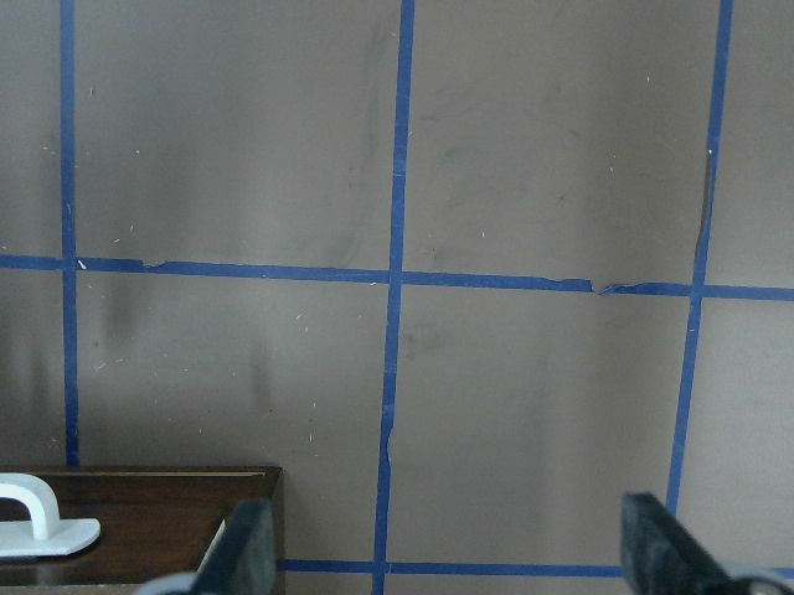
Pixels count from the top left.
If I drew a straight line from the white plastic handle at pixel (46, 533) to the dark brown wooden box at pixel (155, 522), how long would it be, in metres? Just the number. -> 0.078
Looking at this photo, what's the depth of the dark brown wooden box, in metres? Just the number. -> 0.389
